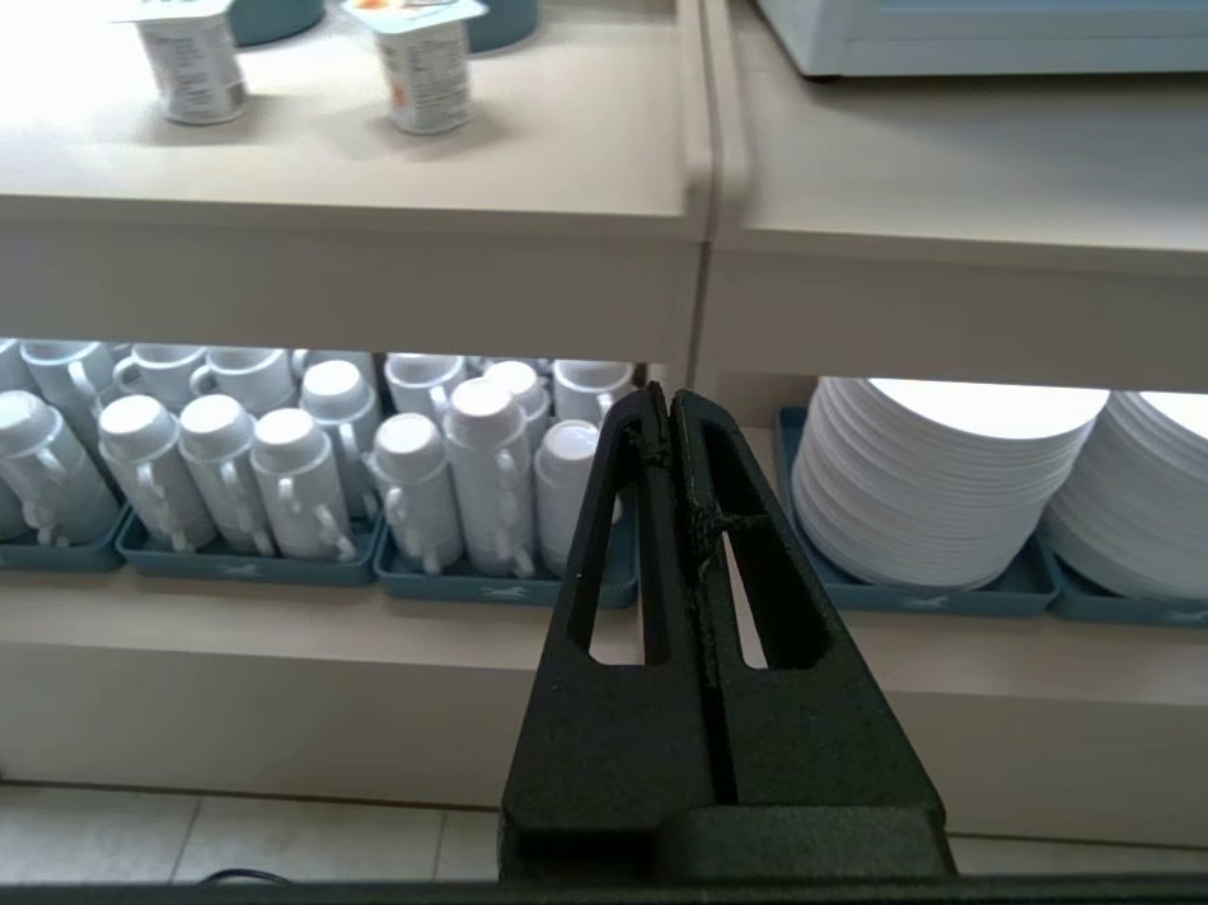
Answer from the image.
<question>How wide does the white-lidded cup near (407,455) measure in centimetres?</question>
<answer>6.8 centimetres</answer>
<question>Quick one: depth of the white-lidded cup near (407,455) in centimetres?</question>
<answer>76.2 centimetres</answer>
